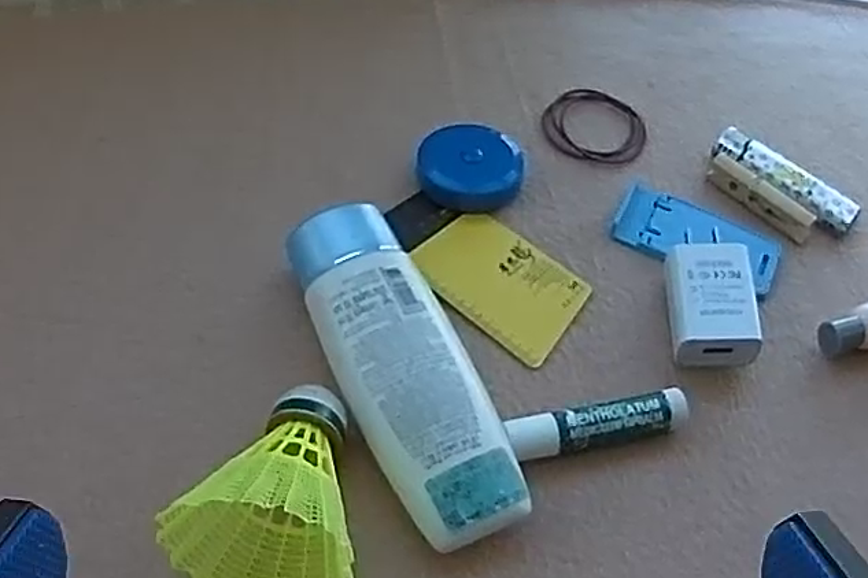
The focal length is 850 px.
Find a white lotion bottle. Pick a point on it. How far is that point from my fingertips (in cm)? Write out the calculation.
Where the fingertips would meet: at (414, 480), depth ≈ 13.1 cm
White lotion bottle: at (406, 375), depth ≈ 29.3 cm
Ahead = object depth − fingertip depth = 29.3 − 13.1 = 16.2 cm
Right of the fingertips ≈ -0.3 cm
Down from the fingertips ≈ 0.6 cm
Distance = √(ahead² + right² + down²) = √(16.2² + (-0.3)² + 0.6²) = 16.2 cm
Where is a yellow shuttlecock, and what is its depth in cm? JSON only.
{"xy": [269, 512], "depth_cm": 23.0}
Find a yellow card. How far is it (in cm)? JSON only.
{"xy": [502, 286], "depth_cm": 35.3}
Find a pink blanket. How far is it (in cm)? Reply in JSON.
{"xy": [2, 286], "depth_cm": 34.5}
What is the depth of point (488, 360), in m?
0.330
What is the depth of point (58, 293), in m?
0.344
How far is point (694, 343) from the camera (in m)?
0.315
